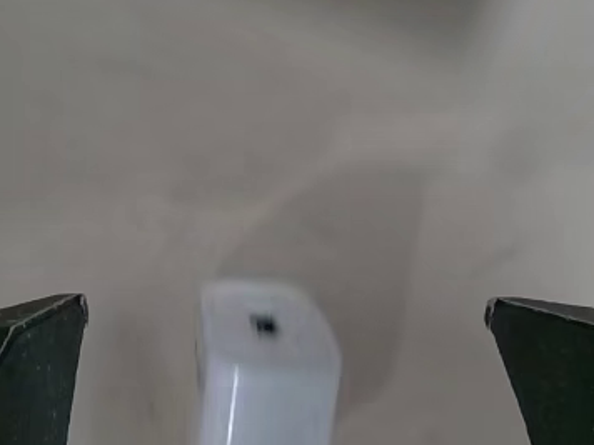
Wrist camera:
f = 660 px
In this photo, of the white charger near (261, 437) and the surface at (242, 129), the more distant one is the surface at (242, 129).
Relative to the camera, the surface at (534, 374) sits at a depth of 9.5 centimetres.
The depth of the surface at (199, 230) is 13.6 centimetres.
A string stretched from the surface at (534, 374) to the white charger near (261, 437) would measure 4.3 centimetres.
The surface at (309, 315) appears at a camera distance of 12.4 centimetres.
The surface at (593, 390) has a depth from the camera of 8.1 centimetres.
